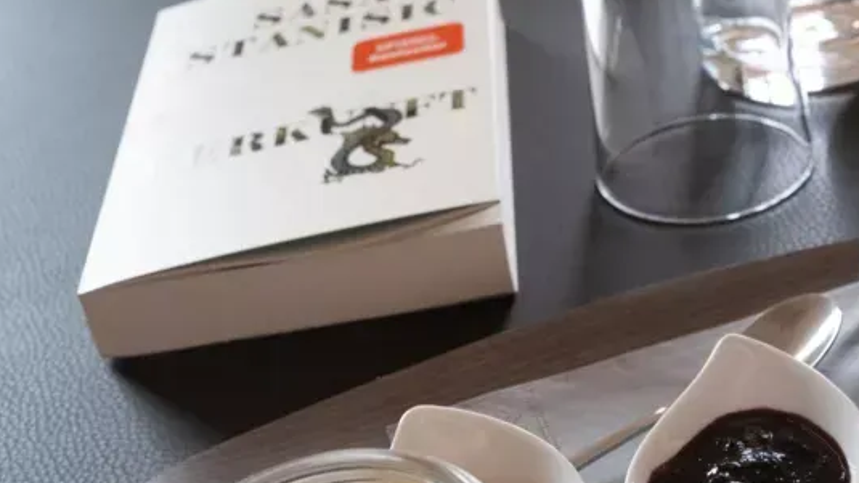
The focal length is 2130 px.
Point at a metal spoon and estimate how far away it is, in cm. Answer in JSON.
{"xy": [774, 329], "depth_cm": 62.8}
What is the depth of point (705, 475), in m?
0.57
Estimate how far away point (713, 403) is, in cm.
58.4
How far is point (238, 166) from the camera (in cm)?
68.7
